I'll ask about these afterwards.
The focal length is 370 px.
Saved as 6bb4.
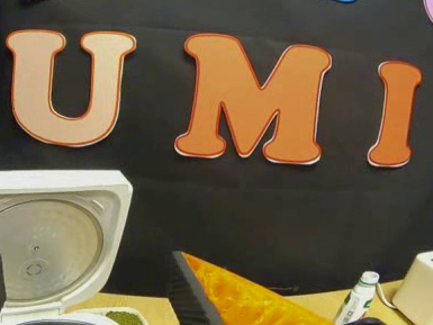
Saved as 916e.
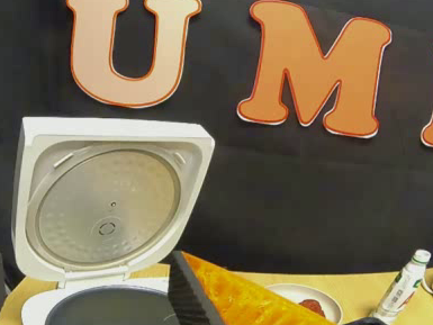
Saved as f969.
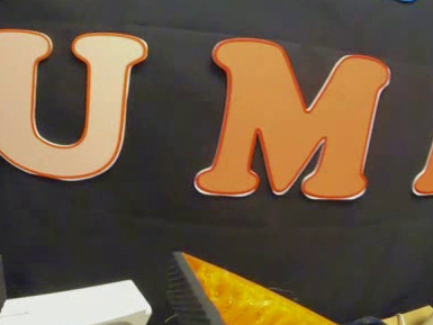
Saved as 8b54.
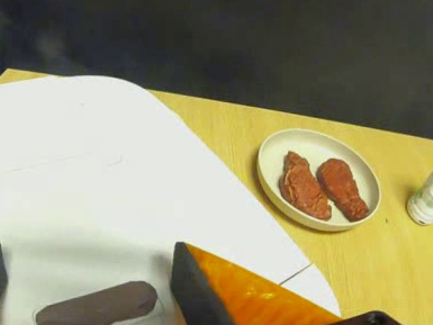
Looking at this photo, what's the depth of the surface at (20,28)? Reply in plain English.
23.7 inches from the camera.
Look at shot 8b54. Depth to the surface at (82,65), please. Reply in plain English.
Roughly 26.6 inches from the viewpoint.
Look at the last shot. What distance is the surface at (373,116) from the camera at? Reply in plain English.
It's 30.7 inches away.
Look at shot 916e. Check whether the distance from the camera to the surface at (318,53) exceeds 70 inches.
no
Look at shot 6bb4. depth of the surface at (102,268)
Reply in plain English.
Roughly 18.5 inches from the viewpoint.
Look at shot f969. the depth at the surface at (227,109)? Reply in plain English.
That's 25.0 inches.
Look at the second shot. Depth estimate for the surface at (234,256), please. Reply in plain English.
Around 36.9 inches.
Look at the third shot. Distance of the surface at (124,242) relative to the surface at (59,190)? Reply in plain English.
Roughly 6.8 inches.
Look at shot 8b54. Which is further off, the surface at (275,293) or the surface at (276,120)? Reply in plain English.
The surface at (276,120), I'd say.
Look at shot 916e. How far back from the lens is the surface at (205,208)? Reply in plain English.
Looks like 35.3 inches.
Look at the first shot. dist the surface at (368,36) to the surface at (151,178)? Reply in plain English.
I'd say 28.4 inches.
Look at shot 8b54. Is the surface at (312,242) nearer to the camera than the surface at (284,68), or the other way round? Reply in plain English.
That's the surface at (312,242).
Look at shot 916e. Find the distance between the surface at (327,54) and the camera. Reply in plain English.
Estimated at 31.8 inches.
